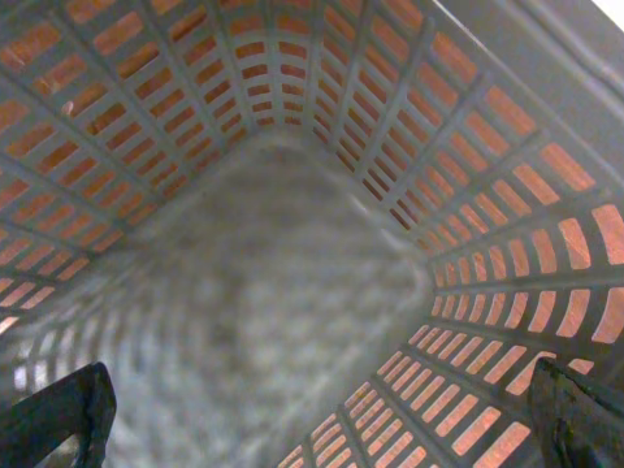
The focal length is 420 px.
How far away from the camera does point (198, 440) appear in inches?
14.13

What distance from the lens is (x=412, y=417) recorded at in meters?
0.243

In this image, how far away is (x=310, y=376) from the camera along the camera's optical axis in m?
0.368

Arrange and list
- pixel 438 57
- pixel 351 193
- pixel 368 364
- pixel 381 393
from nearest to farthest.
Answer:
pixel 438 57 < pixel 381 393 < pixel 368 364 < pixel 351 193

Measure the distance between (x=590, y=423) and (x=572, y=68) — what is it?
0.413 feet

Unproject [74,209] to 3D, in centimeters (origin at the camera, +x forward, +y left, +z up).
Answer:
(30.4, 16.9, 1.7)

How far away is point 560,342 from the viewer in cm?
19.1

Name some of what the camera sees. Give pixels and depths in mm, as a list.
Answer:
- grey basket (532, 195): 208 mm

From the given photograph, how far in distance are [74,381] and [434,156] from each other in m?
0.227

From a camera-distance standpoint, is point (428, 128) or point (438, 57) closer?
point (438, 57)

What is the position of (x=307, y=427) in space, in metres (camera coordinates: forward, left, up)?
(0.361, 0.004, -0.166)

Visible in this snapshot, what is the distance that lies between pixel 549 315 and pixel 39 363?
397mm

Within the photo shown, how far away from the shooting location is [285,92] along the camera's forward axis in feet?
1.159

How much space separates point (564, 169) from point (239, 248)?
27.6 centimetres

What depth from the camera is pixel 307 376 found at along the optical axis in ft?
1.208

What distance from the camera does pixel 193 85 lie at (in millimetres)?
293

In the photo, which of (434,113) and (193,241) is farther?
(193,241)

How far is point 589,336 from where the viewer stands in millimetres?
175
